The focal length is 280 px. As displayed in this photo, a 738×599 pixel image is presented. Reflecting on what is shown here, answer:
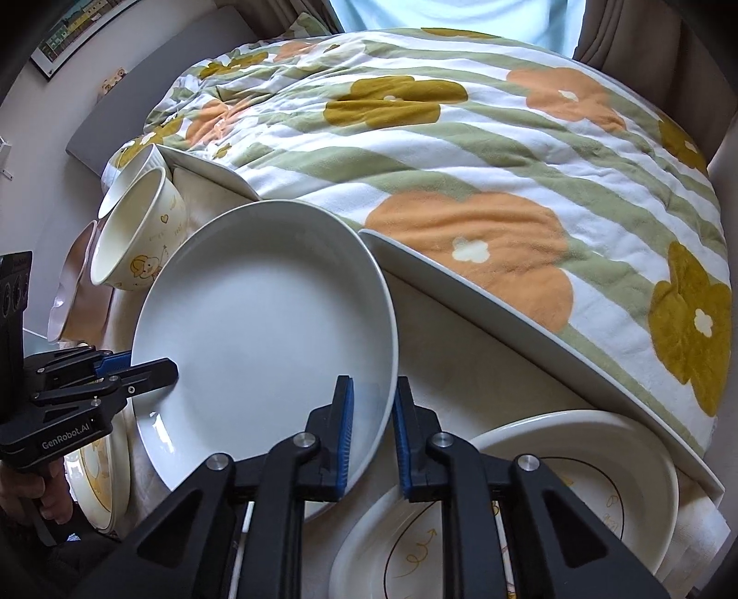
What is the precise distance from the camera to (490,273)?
30.6 cm

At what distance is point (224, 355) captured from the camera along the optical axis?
155mm

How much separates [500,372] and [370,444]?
0.063m

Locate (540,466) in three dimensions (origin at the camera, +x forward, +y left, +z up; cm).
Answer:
(6.1, -4.8, -4.3)

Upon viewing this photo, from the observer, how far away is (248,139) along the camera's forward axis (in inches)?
21.11

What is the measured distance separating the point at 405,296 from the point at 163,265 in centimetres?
18.4

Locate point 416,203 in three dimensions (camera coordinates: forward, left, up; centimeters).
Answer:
(35.6, -6.1, 14.7)

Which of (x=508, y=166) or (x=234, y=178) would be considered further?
(x=508, y=166)

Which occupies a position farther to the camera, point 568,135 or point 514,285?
point 568,135

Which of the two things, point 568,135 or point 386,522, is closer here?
point 386,522

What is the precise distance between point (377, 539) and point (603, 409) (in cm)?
11.4

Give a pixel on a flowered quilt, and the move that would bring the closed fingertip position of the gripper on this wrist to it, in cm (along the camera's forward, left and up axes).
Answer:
(461, 161), offset (23.2, -13.4, 26.3)

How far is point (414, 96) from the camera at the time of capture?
44.0 centimetres

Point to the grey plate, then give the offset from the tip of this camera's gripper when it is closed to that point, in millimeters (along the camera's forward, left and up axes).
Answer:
(258,331), offset (23, 65, 27)

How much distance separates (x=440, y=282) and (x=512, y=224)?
280mm

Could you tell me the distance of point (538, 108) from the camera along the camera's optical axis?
1.206 feet

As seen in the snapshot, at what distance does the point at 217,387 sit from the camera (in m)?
0.149

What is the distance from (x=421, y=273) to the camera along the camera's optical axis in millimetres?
116

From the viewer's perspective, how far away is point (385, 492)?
0.369 feet
